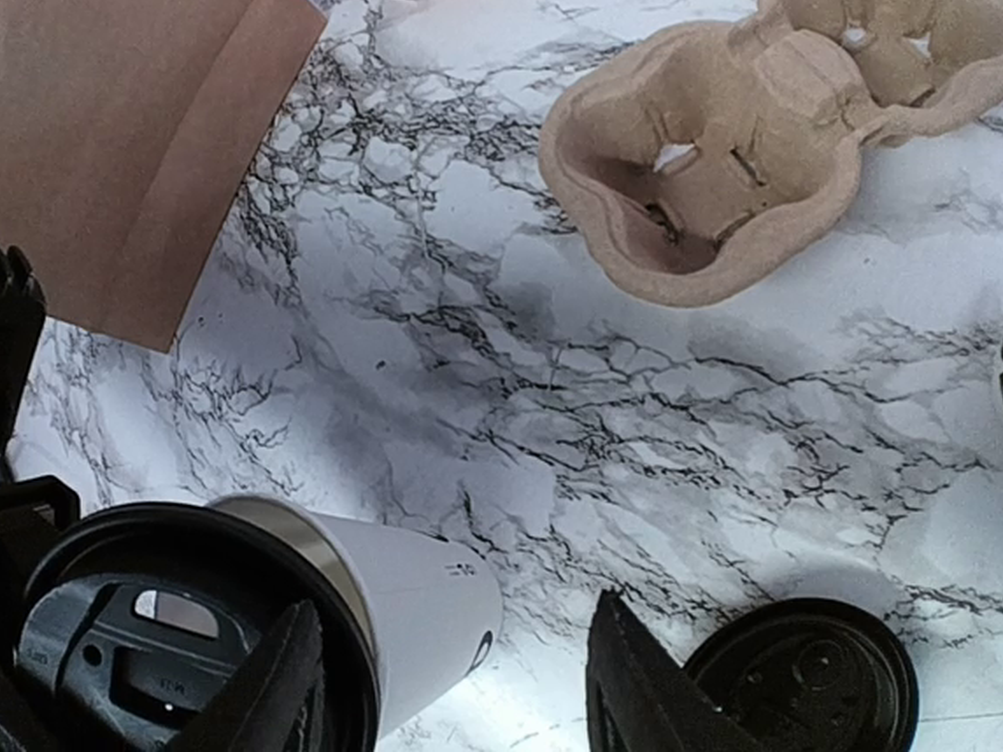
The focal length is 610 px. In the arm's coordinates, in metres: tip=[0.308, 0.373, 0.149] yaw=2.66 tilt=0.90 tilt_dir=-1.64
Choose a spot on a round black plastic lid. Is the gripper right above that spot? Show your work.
Round black plastic lid: at (809, 673)
Spot straight below the gripper: (616, 573)
Offset right in the image ~ 0.072 m
Offset up in the image ~ -0.043 m
Image right, in the arm's axes = (cos(yaw), sin(yaw)) = (cos(2.66), sin(2.66)) = (-0.886, 0.463)
Image up, in the arm's axes = (-sin(yaw), cos(yaw)) = (-0.463, -0.886)
Move = offset right * image right + offset up * image up = 0.072 * (-0.886, 0.463) + (-0.043) * (-0.463, -0.886) = (-0.044, 0.071) m
Target = tip + move = (0.308, 0.373) + (-0.044, 0.071) = (0.264, 0.444) m
Distance to move = sqrt((-0.044)**2 + 0.071**2) = 0.084 m
Lined up (within 0.02 m)? 0.084 >= 0.02, so no
